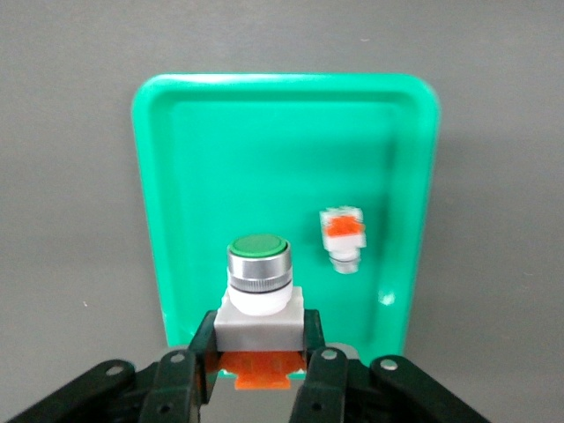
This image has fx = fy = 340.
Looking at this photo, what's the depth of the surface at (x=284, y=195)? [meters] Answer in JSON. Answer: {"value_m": 0.346}
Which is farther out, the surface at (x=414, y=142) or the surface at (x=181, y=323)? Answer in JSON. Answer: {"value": "surface at (x=181, y=323)"}
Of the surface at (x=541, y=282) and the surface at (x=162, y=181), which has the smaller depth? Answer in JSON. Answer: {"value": "surface at (x=162, y=181)"}
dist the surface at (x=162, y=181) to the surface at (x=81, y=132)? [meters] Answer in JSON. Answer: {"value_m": 0.094}
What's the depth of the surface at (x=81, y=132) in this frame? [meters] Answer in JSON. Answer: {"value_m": 0.328}
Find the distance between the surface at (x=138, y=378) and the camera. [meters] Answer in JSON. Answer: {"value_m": 0.114}
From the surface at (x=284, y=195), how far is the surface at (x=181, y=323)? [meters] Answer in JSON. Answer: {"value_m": 0.185}
